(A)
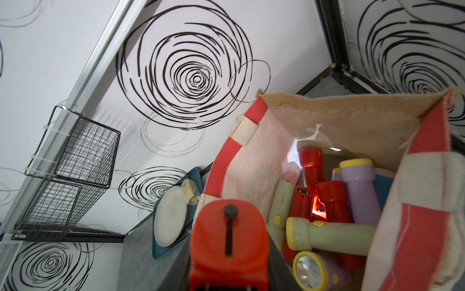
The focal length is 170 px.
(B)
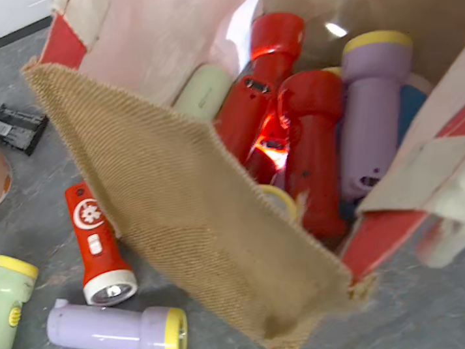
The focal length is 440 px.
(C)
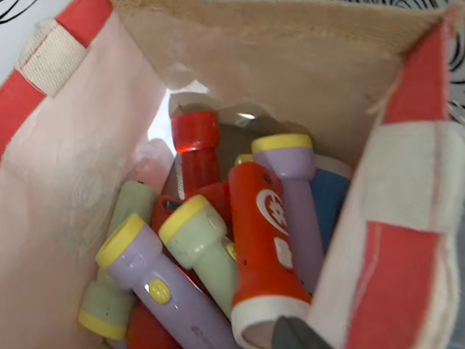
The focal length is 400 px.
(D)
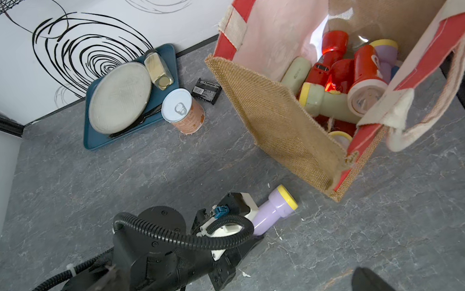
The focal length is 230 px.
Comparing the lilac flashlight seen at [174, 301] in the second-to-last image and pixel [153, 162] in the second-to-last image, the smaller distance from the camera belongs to the lilac flashlight seen at [174, 301] in the second-to-last image.
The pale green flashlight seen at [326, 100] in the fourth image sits 33 centimeters from the camera.
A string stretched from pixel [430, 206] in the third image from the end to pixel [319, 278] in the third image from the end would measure 4 centimeters.
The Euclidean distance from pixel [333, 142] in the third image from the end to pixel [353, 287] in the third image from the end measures 23 centimeters.
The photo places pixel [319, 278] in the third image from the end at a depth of 19 centimeters.
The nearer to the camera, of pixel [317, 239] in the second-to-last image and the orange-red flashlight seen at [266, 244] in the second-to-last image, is the orange-red flashlight seen at [266, 244] in the second-to-last image.
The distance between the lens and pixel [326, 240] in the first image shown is 25 centimeters.
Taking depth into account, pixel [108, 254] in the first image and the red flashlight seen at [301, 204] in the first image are 98 centimeters apart.
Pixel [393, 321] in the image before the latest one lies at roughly 17 centimeters from the camera.
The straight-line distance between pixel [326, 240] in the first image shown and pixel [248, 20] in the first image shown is 41 centimeters.
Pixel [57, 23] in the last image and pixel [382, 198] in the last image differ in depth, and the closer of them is pixel [382, 198] in the last image.
